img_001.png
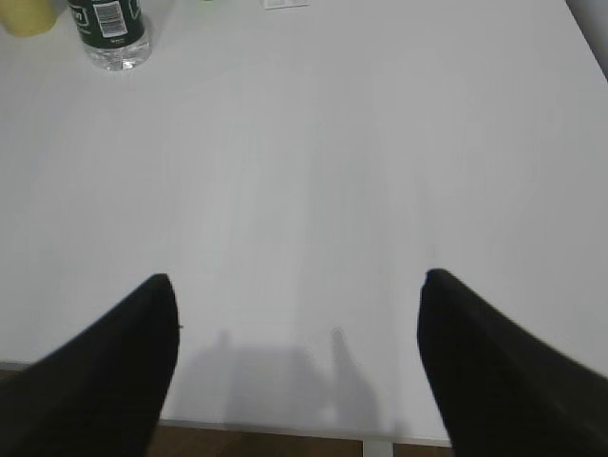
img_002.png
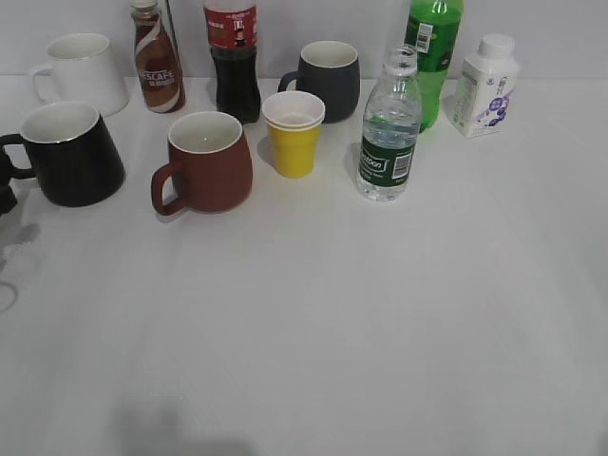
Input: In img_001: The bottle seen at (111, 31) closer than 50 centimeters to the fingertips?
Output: Yes
